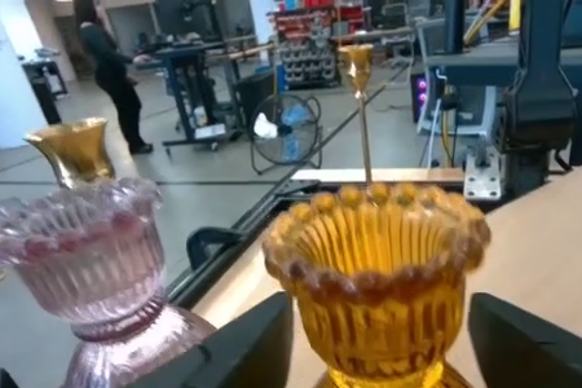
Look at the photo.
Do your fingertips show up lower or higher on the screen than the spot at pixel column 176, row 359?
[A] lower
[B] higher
B
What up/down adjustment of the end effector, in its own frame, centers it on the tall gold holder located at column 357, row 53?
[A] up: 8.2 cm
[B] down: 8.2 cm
A
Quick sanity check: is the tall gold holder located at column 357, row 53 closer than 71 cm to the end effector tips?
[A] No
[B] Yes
B
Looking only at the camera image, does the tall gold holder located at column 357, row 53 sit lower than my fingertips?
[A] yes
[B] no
B
